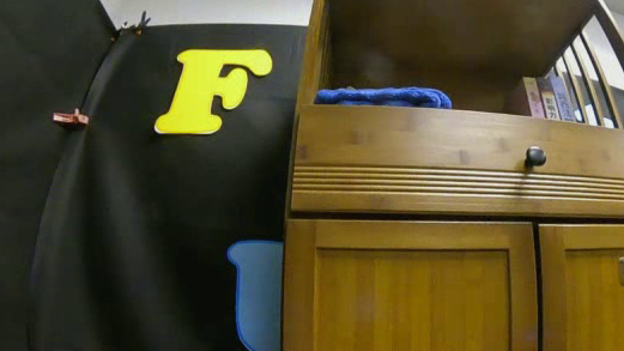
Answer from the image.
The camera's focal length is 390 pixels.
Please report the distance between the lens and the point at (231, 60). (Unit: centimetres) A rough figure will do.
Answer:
about 106 centimetres
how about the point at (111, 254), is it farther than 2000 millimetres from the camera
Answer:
nope
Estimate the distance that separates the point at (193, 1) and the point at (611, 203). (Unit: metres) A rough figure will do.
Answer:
about 1.98 metres
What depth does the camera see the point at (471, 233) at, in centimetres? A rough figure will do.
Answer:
about 38 centimetres
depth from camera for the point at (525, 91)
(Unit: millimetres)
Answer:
about 746 millimetres
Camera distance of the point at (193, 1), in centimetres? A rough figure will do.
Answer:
about 173 centimetres
